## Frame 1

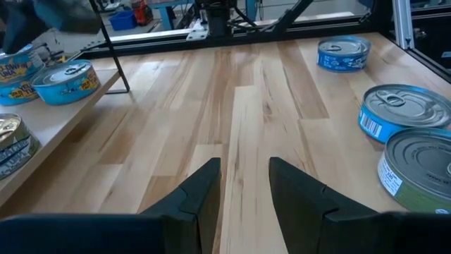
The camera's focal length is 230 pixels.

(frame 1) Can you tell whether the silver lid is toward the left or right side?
Right
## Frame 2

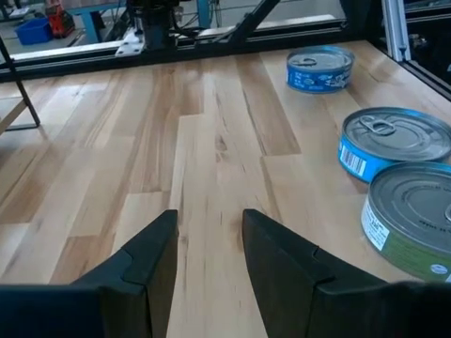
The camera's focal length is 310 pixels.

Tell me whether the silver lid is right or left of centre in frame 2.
Right
